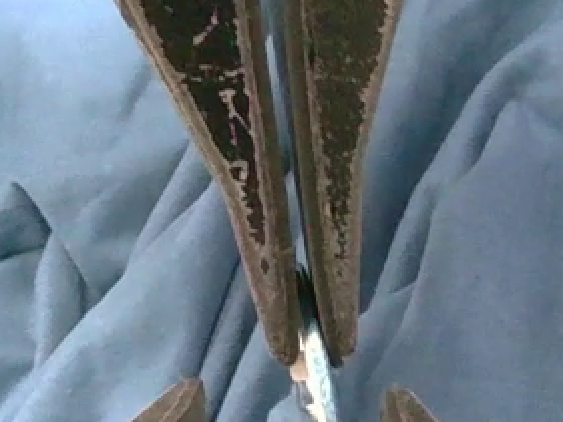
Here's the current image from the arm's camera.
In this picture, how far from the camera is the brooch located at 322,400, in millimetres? 146 mm
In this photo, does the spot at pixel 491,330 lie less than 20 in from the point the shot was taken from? yes
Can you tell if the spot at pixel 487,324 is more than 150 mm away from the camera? yes
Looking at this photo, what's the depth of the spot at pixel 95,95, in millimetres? 337 mm
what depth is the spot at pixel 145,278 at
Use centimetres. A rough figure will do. 25 cm
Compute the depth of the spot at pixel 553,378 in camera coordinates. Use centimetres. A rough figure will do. 22 cm
